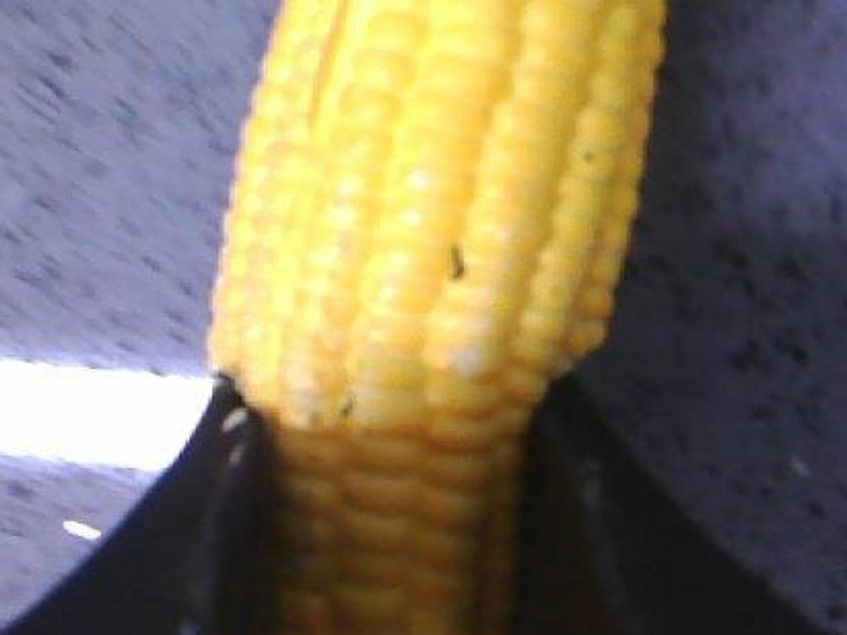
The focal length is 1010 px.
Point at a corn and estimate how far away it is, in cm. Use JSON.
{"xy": [433, 198], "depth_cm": 9.4}
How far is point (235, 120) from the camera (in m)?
0.167
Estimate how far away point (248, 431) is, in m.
0.101
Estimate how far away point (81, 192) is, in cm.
17.4
